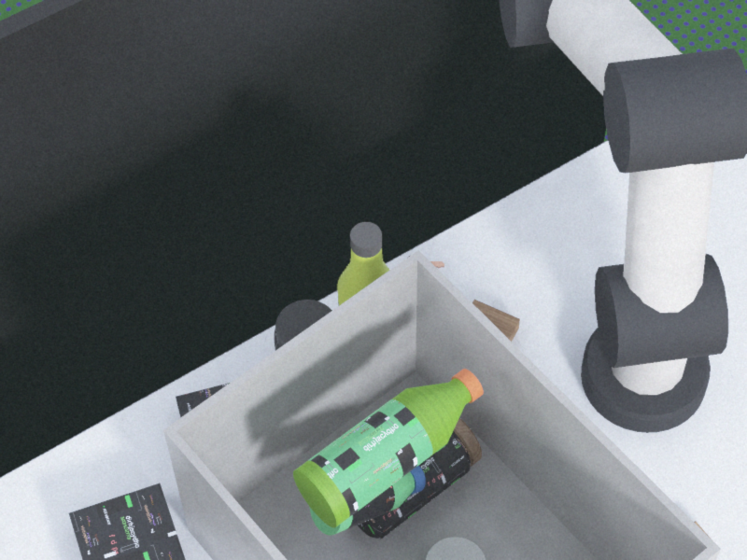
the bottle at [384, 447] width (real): 0.2 feet
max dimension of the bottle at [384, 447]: 0.6 feet
